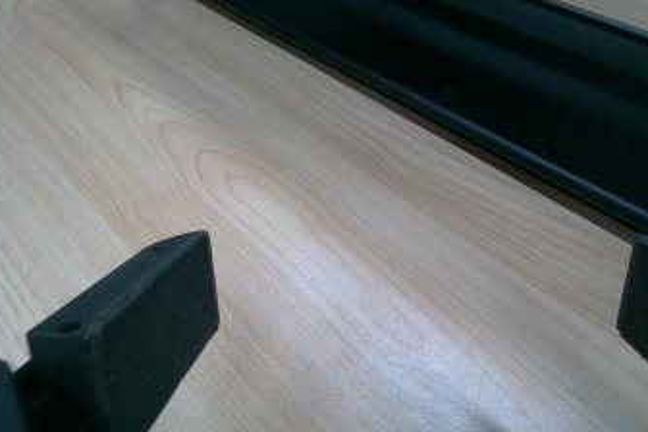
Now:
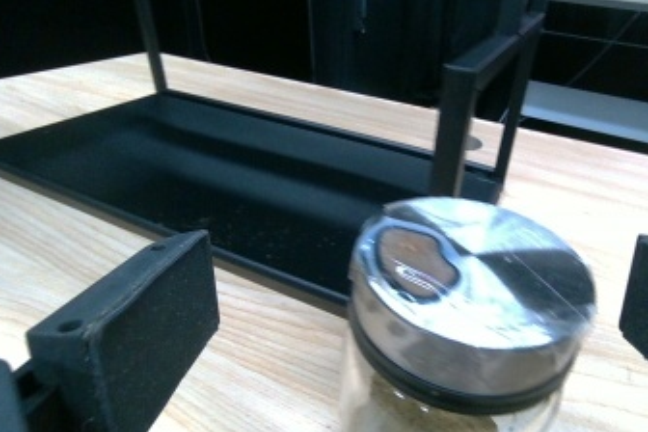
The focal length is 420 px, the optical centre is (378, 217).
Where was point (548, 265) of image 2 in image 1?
moved
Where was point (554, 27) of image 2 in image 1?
out of view
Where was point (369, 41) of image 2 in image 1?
out of view
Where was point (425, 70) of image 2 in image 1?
out of view
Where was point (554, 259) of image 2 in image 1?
moved
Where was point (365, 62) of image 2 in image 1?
out of view
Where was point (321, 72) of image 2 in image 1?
out of view
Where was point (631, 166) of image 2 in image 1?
out of view
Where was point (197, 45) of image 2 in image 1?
out of view
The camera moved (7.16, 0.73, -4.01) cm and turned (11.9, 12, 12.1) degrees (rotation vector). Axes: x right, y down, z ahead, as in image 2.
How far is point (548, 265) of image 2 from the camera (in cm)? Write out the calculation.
Match in image 1: it moved, so can't triangulate
Estimated depth: about 10.3 cm
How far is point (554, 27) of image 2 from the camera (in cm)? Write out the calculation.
Match in image 1: out of view, so can't triangulate
Estimated depth: about 151.1 cm
